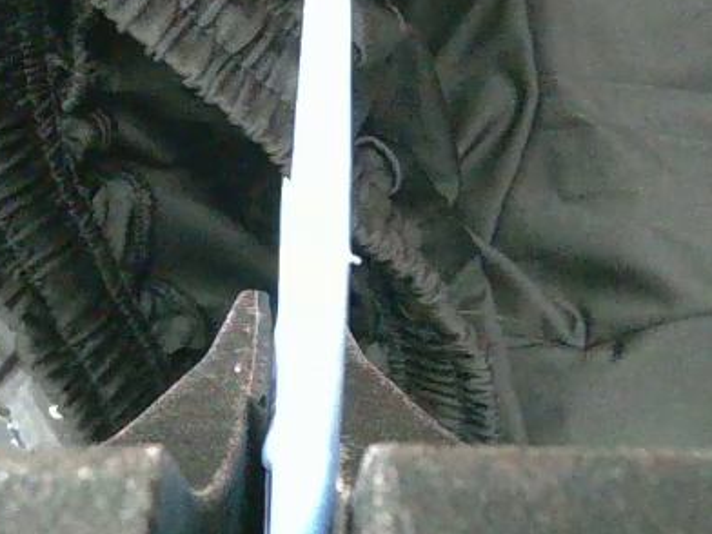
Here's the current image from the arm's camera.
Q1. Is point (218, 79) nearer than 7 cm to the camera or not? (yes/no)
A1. no

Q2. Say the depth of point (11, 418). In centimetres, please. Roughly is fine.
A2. around 34 cm

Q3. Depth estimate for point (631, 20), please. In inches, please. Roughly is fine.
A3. around 10 in

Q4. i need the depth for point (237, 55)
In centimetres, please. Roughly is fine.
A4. around 13 cm

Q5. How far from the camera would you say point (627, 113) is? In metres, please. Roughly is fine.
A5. around 0.25 m

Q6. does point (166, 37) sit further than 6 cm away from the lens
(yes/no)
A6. yes

